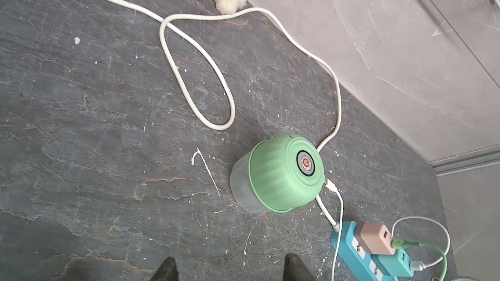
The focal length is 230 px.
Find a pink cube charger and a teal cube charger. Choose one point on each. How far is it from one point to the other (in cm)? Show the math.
Pink cube charger: pixel (373, 235), depth ≈ 36.8 cm
Teal cube charger: pixel (394, 264), depth ≈ 37.3 cm
Offset across the image ≈ 5.8 cm
Depth offset = 37.3 − 36.8 = 0.5 cm
Distance = √(offset across the image² + depth offset²) = √(5.8² + 0.5²) = 5.8 cm
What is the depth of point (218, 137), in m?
0.357
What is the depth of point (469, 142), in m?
0.700
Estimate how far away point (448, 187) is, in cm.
77.4
